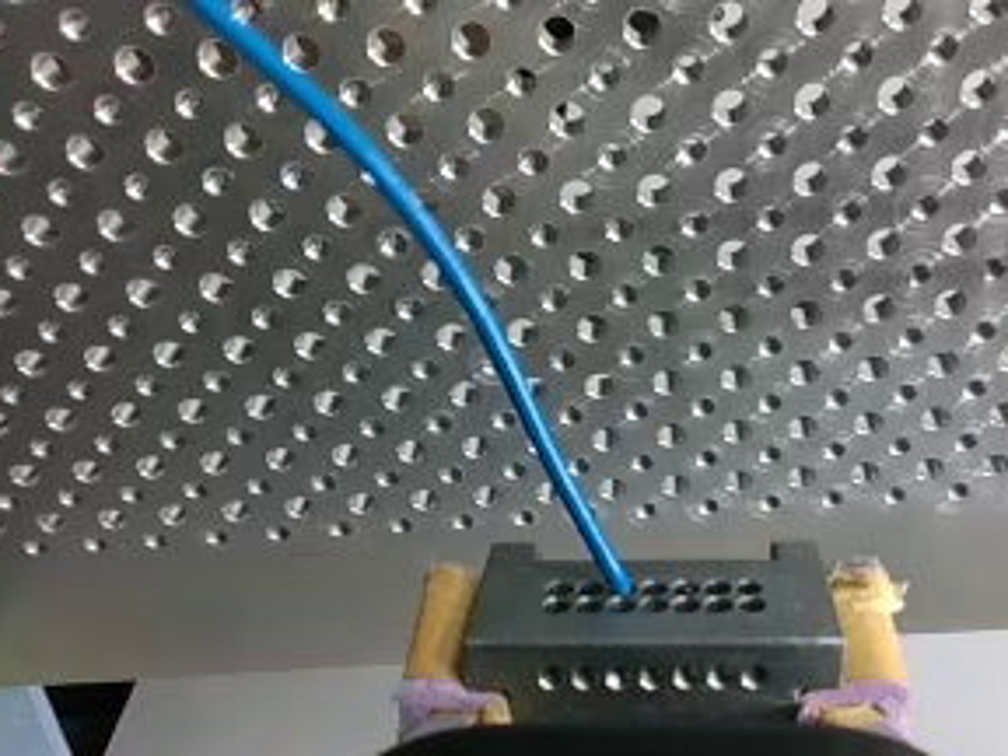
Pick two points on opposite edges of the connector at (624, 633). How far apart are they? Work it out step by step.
True span ≈ 3.9 cm
Edges: (467, 633), (841, 633)
Span in pixels = 841 − 467 = 374 px
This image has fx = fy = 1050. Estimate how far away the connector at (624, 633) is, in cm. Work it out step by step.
Depth = focal length × true span ÷ span in pixels = 1050 × 3.9 ÷ 374 = 10.9 cm
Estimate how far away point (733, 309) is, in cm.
29.4
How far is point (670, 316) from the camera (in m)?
0.295
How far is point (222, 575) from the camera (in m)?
0.353
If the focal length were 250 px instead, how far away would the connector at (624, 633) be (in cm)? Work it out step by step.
Depth = focal length × true span ÷ span in pixels = 250 × 3.9 ÷ 374 = 2.6 cm
